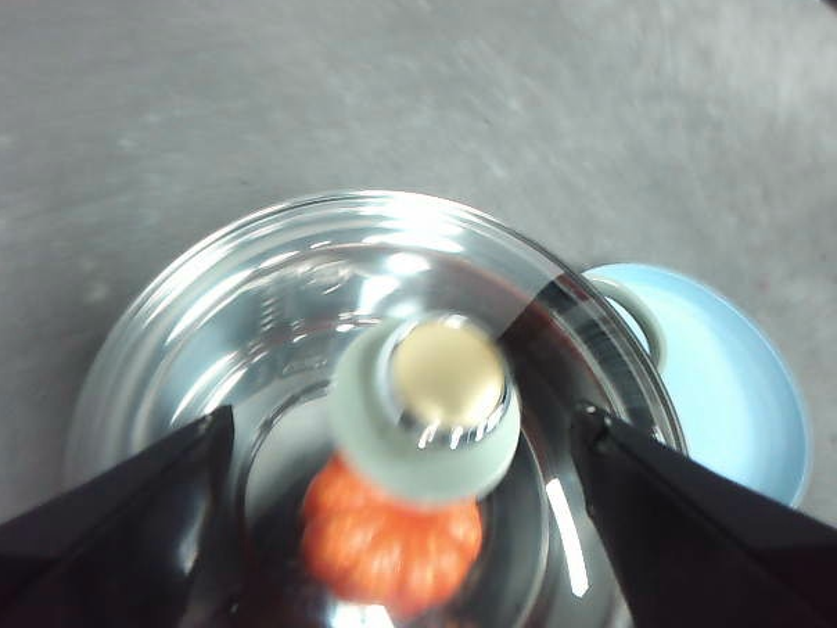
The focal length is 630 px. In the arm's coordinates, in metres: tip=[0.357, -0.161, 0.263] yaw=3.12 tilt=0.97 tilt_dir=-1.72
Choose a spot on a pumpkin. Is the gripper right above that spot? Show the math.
Pumpkin: pixel (380, 551)
Spot straight below the gripper: (334, 574)
Offset right in the image ≈ 0.017 m
Offset up in the image ≈ 0.007 m
Image right, in the arm's axes = (cos(yaw), sin(yaw)) = (cos(3.12), sin(3.12)) = (-1.000, 0.022)
Image up, in the arm's axes = (-sin(yaw), cos(yaw)) = (-0.022, -1.000)
Move = offset right × image right + offset up × image up = 0.017 × (-1.000, 0.022) + 0.007 × (-0.022, -1.000) = (-0.017, -0.007) m
Target = tip + move = (0.357, -0.161) + (-0.017, -0.007) = (0.340, -0.168) m
Length of the move = √((-0.017)² + (-0.007)²) = 0.018 m
Lined up (within 0.02 m)? 0.018 < 0.02, so yes
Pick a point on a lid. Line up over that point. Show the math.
Lid: pixel (250, 322)
Spot straight below the gripper: (334, 574)
Offset right in the image ≈ -0.049 m
Offset up in the image ≈ 0.109 m
Image right, in the arm's axes = (cos(yaw), sin(yaw)) = (cos(3.12), sin(3.12)) = (-1.000, 0.022)
Image up, in the arm's axes = (-sin(yaw), cos(yaw)) = (-0.022, -1.000)
Move = offset right × image right + offset up × image up = -0.049 × (-1.000, 0.022) + 0.109 × (-0.022, -1.000) = (0.047, -0.110) m
Target = tip + move = (0.357, -0.161) + (0.047, -0.110) = (0.404, -0.271) m
Length of the move = √(0.047² + (-0.110)²) = 0.120 m
Lined up already (within 0.02 m)? 0.120 ≥ 0.02, so no
